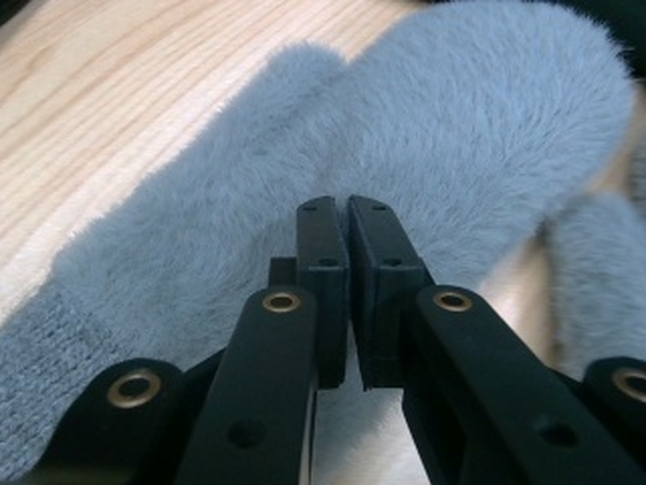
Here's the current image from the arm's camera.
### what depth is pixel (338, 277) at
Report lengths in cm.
approx. 8.2cm

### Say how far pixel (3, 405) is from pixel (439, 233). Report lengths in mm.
approx. 116mm

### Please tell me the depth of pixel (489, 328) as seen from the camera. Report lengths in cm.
approx. 6.9cm

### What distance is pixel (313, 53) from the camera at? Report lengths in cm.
approx. 16.2cm

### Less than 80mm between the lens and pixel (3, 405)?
no

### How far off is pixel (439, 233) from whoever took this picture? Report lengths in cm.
approx. 12.1cm

